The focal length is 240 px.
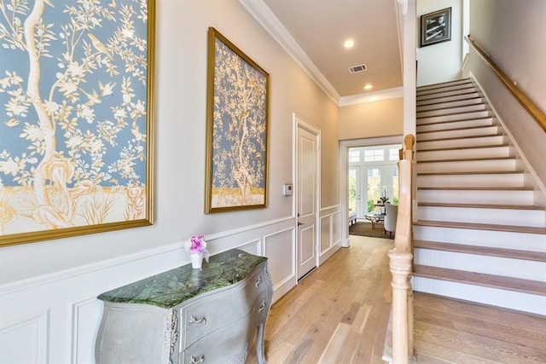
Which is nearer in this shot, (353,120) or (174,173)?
(174,173)

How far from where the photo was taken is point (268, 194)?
99.6 inches

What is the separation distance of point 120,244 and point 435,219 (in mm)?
2911

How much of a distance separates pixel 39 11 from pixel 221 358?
5.99 feet

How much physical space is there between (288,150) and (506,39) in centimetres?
319

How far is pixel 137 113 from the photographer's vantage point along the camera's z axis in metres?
1.32

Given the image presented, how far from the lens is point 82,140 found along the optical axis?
3.65 ft

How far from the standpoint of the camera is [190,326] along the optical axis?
1.16m

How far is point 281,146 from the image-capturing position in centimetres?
282

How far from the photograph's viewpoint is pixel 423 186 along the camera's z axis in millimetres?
3012

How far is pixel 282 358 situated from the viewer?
1.79 m

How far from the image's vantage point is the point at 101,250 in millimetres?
1187

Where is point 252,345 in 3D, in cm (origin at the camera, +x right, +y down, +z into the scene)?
(-16, 134, 198)

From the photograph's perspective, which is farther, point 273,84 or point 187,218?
point 273,84

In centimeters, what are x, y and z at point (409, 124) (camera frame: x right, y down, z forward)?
(145, -61, 255)

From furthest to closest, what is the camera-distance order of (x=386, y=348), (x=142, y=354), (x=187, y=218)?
(x=187, y=218) > (x=386, y=348) > (x=142, y=354)

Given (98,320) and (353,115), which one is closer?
(98,320)

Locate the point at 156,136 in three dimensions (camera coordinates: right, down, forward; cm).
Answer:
(-69, -27, 143)

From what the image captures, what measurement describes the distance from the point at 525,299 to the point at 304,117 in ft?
9.25

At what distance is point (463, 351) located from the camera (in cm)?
153

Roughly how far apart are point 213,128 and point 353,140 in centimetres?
367

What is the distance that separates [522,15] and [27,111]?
14.4ft

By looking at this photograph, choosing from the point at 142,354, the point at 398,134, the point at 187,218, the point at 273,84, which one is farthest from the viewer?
the point at 398,134
